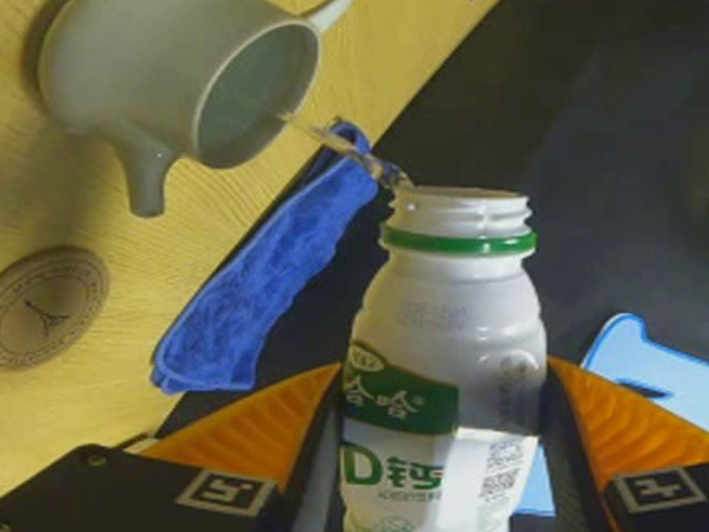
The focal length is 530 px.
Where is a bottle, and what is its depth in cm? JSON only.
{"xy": [446, 367], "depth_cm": 11.7}
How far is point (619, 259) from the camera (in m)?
0.560
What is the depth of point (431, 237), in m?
0.121
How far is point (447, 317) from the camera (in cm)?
11.9
